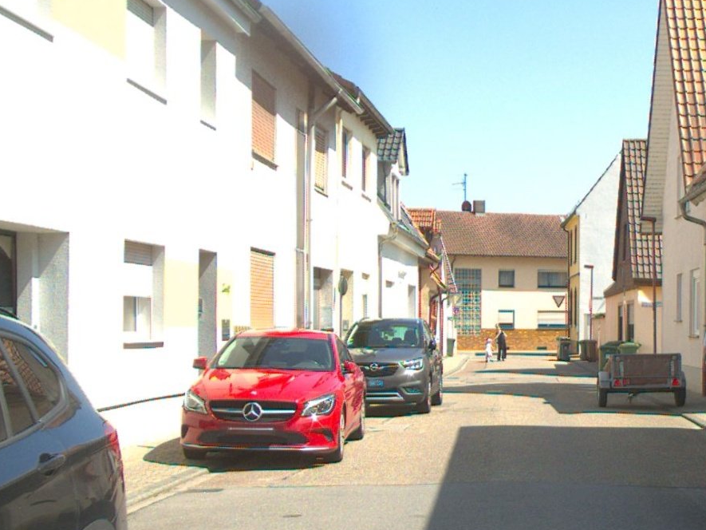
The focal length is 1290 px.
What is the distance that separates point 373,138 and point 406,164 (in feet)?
13.7

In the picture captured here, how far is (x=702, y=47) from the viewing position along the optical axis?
96.7 feet

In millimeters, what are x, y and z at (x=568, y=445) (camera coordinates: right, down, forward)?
(2677, 2149, 15839)

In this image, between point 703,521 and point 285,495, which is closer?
point 703,521

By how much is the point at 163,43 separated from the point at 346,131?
14.9 meters

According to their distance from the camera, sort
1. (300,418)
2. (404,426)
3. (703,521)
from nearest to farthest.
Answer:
(703,521) → (300,418) → (404,426)

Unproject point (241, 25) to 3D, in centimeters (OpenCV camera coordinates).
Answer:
(-164, -341, 1980)

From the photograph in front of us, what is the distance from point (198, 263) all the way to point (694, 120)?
14.1m

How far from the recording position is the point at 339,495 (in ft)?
38.1

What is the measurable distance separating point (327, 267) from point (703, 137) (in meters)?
8.70

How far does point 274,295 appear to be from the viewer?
78.2 feet

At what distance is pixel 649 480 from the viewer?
40.9 feet

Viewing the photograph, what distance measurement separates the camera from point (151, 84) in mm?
16990

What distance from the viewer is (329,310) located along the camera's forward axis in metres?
29.5

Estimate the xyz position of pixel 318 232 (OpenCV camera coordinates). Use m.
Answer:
(-0.71, -0.66, 27.95)

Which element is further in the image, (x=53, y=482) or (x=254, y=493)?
(x=254, y=493)

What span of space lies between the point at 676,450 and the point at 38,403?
1183 cm

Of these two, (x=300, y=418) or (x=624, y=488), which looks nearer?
(x=624, y=488)

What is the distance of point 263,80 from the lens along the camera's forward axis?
2305cm

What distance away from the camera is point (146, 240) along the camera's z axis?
1618 cm

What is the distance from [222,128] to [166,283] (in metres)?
3.43

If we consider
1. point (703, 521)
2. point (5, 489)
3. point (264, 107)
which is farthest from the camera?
point (264, 107)

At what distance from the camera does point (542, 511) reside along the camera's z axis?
403 inches
